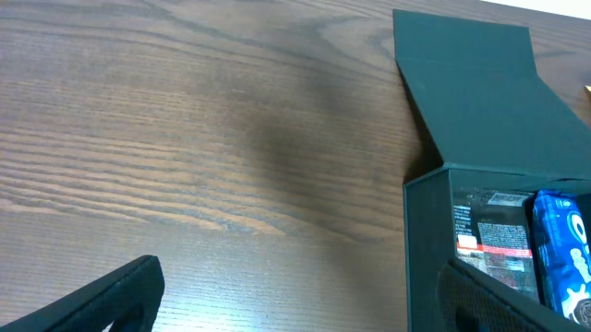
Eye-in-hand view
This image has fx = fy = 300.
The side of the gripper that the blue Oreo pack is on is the right.
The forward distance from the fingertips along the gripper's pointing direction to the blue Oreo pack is 16 cm.
